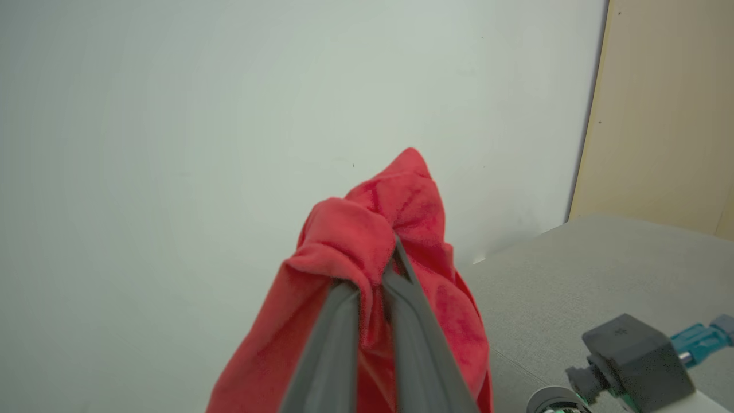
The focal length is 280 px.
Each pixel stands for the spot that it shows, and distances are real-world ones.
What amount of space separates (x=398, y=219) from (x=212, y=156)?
0.53m

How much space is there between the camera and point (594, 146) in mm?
1316

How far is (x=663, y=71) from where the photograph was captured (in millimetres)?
1047

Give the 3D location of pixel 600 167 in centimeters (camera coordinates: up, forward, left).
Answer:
(24.8, 132.5, -112.6)

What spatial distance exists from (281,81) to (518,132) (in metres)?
0.94

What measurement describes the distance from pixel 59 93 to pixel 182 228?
0.27 metres

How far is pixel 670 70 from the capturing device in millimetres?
1014

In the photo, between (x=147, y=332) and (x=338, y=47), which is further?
(x=338, y=47)

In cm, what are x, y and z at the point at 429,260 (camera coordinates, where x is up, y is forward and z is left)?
(-1.7, 11.5, -2.5)

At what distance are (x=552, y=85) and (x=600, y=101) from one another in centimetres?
31.0

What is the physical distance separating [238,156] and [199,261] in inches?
8.83

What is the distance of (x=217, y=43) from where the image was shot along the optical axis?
1.589 feet

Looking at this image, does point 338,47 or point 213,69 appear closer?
point 213,69

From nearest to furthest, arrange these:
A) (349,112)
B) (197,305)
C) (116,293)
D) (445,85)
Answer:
(116,293), (197,305), (349,112), (445,85)

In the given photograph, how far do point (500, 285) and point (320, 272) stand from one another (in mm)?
623

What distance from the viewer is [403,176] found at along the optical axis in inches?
4.36

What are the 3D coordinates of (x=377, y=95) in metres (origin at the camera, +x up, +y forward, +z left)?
(0.306, 0.697, -0.023)

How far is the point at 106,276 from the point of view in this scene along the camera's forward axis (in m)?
0.47

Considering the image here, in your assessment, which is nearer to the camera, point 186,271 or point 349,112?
point 186,271

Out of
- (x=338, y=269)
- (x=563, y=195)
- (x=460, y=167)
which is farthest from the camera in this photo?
(x=563, y=195)

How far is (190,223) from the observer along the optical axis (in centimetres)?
52.8

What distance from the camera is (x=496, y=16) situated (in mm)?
873

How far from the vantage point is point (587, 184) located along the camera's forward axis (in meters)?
1.38
